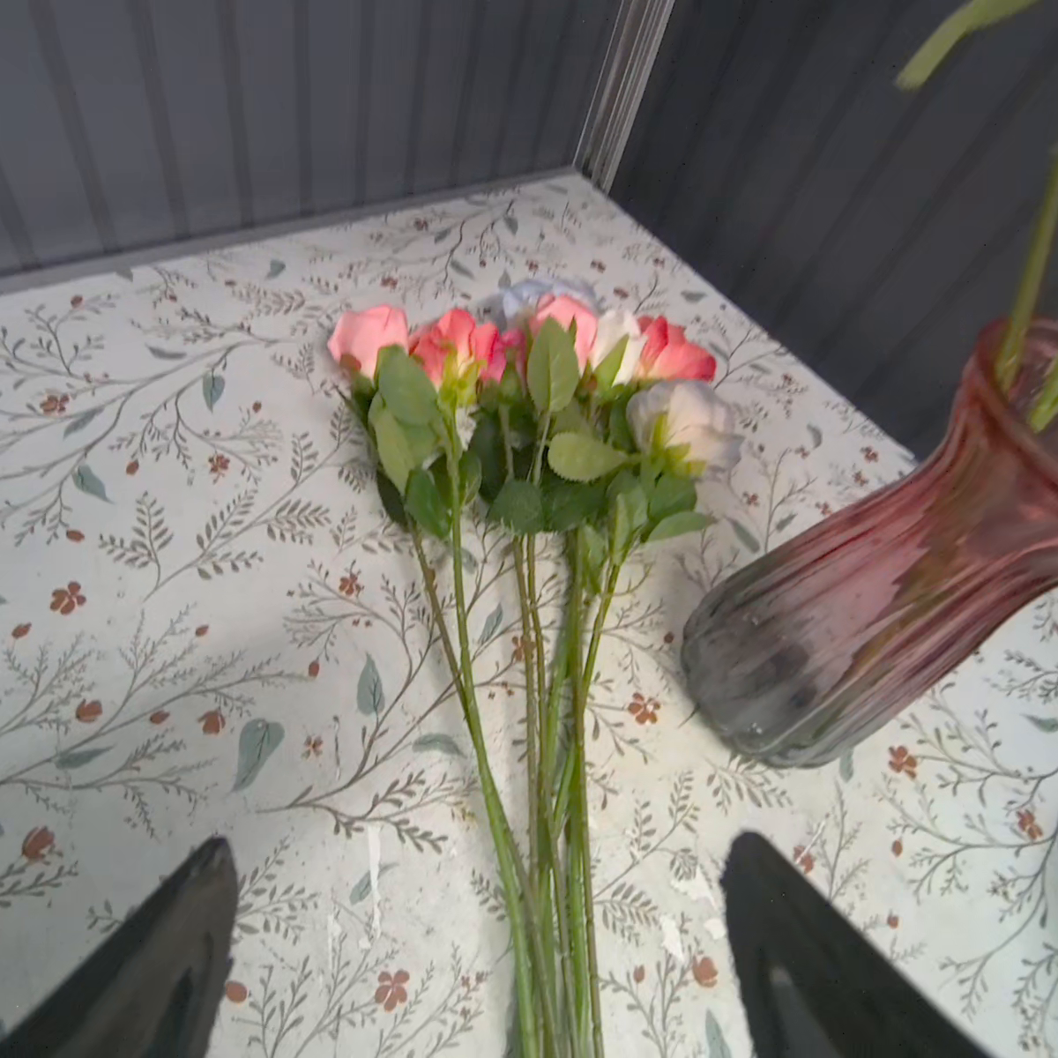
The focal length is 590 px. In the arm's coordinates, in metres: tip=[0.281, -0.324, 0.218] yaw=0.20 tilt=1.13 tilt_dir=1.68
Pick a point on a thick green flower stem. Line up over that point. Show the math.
Thick green flower stem: pixel (529, 1004)
Where the gripper would land: (386, 963)
Error right in the picture ≈ 0.060 m
Error up in the picture ≈ -0.013 m
Picture right, in the arm's axes = (cos(yaw), sin(yaw)) = (cos(0.20), sin(0.20)) = (0.980, 0.199)
Picture up, in the arm's axes = (-sin(yaw), cos(yaw)) = (-0.199, 0.980)
Move = error right × picture right + error up × picture up = 0.060 × (0.980, 0.199) + (-0.013) × (-0.199, 0.980) = (0.061, -0.001) m
New position = tip + move = (0.281, -0.324) + (0.061, -0.001) = (0.342, -0.325) m
Length of the move = √(0.061² + (-0.001)²) = 0.061 m
Lined up before moving (within 0.02 m)? 0.061 ≥ 0.02, so no
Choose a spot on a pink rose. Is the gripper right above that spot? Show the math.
Pink rose: pixel (376, 328)
Where the gripper would land: (386, 963)
Error right in the picture ≈ -0.039 m
Error up in the picture ≈ 0.326 m
Picture right, in the arm's axes = (cos(yaw), sin(yaw)) = (cos(0.20), sin(0.20)) = (0.980, 0.199)
Picture up, in the arm's axes = (-sin(yaw), cos(yaw)) = (-0.199, 0.980)
Move = error right × picture right + error up × picture up = -0.039 × (0.980, 0.199) + 0.326 × (-0.199, 0.980) = (-0.103, 0.312) m
New position = tip + move = (0.281, -0.324) + (-0.103, 0.312) = (0.178, -0.012) m
Length of the move = √((-0.103)² + 0.312²) = 0.329 m
Lined up (within 0.02 m)? 0.329 ≥ 0.02, so no
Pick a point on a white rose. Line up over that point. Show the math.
White rose: pixel (700, 443)
Where the gripper would land: (386, 963)
Error right in the picture ≈ 0.182 m
Error up in the picture ≈ 0.268 m
Picture right, in the arm's axes = (cos(yaw), sin(yaw)) = (cos(0.20), sin(0.20)) = (0.980, 0.199)
Picture up, in the arm's axes = (-sin(yaw), cos(yaw)) = (-0.199, 0.980)
Move = error right × picture right + error up × picture up = 0.182 × (0.980, 0.199) + 0.268 × (-0.199, 0.980) = (0.125, 0.299) m
New position = tip + move = (0.281, -0.324) + (0.125, 0.299) = (0.406, -0.025) m
Length of the move = √(0.125² + 0.299²) = 0.324 m
Lined up before moving (within 0.02 m)? 0.324 ≥ 0.02, so no
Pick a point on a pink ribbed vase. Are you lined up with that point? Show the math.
Pink ribbed vase: pixel (823, 637)
Where the gripper would land: (386, 963)
Error right in the picture ≈ 0.177 m
Error up in the picture ≈ 0.107 m
Picture right, in the arm's axes = (cos(yaw), sin(yaw)) = (cos(0.20), sin(0.20)) = (0.980, 0.199)
Picture up, in the arm's axes = (-sin(yaw), cos(yaw)) = (-0.199, 0.980)
Move = error right × picture right + error up × picture up = 0.177 × (0.980, 0.199) + 0.107 × (-0.199, 0.980) = (0.152, 0.140) m
New position = tip + move = (0.281, -0.324) + (0.152, 0.140) = (0.433, -0.184) m
Length of the move = √(0.152² + 0.140²) = 0.207 m
Lined up (within 0.02 m)? 0.207 ≥ 0.02, so no
